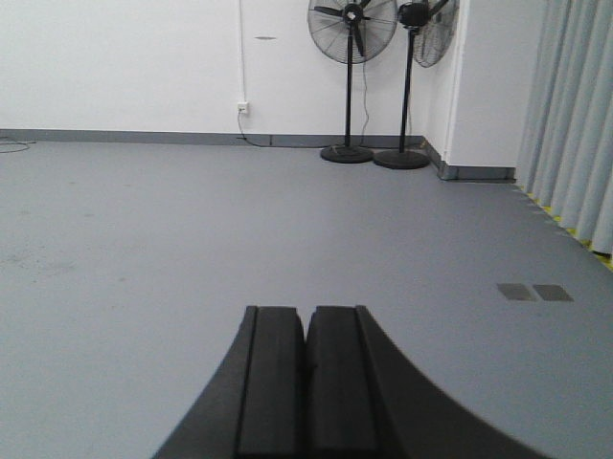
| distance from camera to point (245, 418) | 0.10m |
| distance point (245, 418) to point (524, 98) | 3.02m |
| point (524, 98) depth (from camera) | 2.75m |
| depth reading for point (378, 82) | 3.49m |
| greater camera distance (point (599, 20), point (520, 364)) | point (599, 20) |
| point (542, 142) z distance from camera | 2.54m |
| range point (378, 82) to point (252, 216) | 1.62m |
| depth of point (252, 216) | 2.48m |
